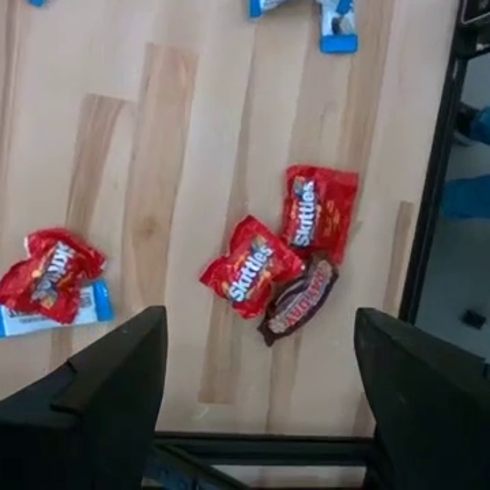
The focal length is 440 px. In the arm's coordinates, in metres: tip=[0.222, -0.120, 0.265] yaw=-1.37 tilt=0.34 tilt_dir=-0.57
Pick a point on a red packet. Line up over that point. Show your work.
Red packet: at (260, 264)
Spot straight below the gripper: (159, 240)
Gap right in the picture ≈ 0.081 m
Gap up in the picture ≈ -0.020 m
Picture right, in the arm's axes = (cos(yaw), sin(yaw)) = (cos(-1.37), sin(-1.37)) = (0.199, -0.980)
Picture up, in the arm's axes = (-sin(yaw), cos(yaw)) = (0.980, 0.199)
Move = gap right × picture right + gap up × picture up = 0.081 × (0.199, -0.980) + (-0.020) × (0.980, 0.199) = (-0.003, -0.083) m
Target = tip + move = (0.222, -0.120) + (-0.003, -0.083) = (0.219, -0.203) m
Length of the move = √((-0.003)² + (-0.083)²) = 0.083 m
Lined up to begin with (within 0.02 m)? 0.083 ≥ 0.02, so no
